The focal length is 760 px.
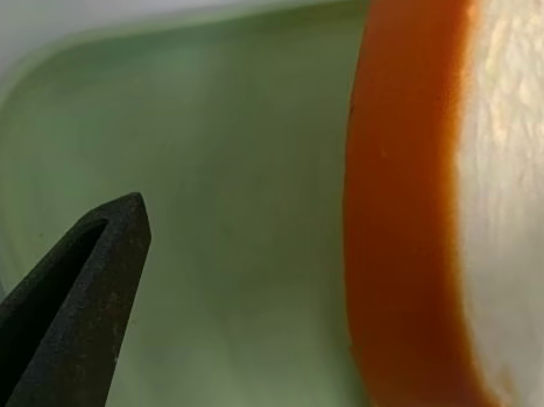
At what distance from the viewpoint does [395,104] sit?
0.398 ft

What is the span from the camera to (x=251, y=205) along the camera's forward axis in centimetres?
20.2

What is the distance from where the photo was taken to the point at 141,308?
18.4 centimetres

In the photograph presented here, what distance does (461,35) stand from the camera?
0.122 meters

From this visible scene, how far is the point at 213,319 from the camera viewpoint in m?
0.192

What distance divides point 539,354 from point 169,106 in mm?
109

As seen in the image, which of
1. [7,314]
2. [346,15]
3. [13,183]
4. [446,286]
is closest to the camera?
[7,314]

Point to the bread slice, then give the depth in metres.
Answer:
[515,199], 0.133 metres

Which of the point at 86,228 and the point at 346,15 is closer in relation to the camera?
the point at 86,228

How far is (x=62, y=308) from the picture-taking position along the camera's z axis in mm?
93

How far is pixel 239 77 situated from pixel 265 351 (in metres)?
0.073

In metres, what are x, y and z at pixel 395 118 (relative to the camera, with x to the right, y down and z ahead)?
(0.020, -0.014, 0.120)

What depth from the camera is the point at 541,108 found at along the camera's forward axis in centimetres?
14.5

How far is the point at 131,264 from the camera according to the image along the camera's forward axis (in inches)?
4.60

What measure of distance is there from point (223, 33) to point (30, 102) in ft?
0.180

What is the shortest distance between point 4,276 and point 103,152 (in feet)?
0.126

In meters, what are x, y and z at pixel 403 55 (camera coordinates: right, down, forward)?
(0.022, -0.024, 0.124)

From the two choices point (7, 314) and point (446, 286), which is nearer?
point (7, 314)
